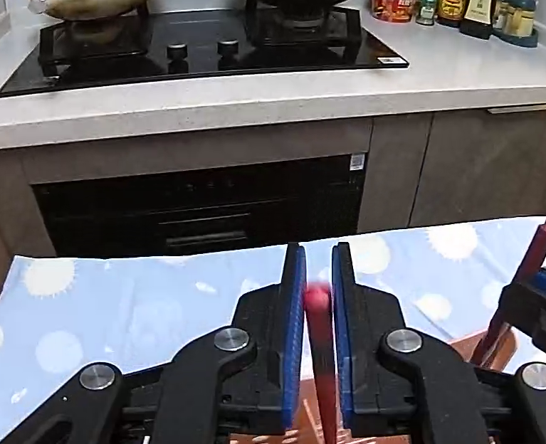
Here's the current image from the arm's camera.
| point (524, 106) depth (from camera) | 74.8 cm. |
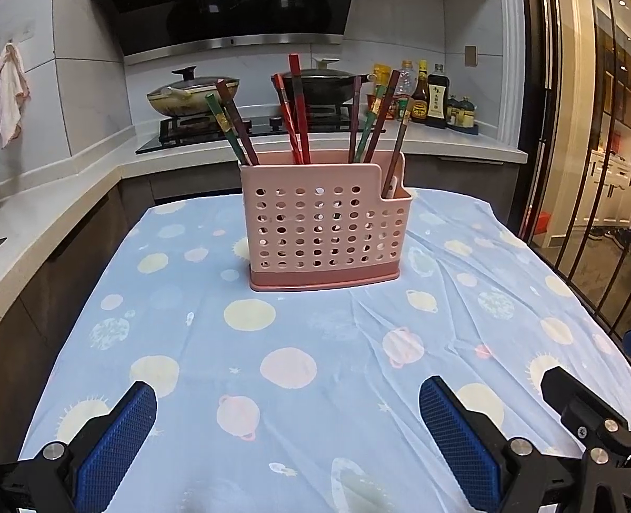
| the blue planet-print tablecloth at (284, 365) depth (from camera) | 27.1 cm. |
